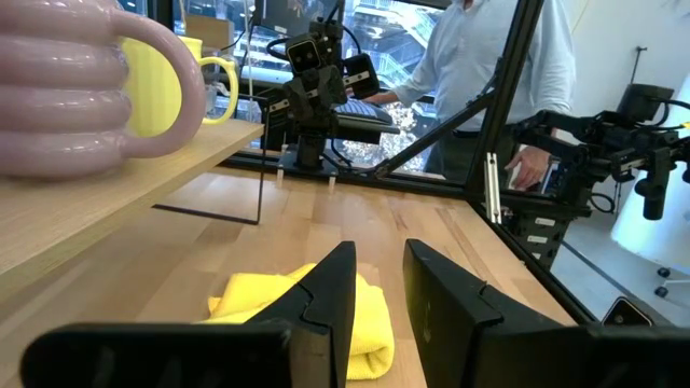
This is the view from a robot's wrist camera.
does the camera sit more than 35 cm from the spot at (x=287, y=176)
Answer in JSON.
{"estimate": true}

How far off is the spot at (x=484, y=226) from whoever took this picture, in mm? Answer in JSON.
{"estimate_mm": 642}

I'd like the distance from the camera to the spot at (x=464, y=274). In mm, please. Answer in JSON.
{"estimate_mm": 82}

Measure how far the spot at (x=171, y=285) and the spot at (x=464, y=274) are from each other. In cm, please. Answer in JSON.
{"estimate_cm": 36.5}

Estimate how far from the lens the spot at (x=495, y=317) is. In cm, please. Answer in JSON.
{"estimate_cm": 6.1}

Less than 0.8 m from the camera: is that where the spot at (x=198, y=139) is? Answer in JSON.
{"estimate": true}

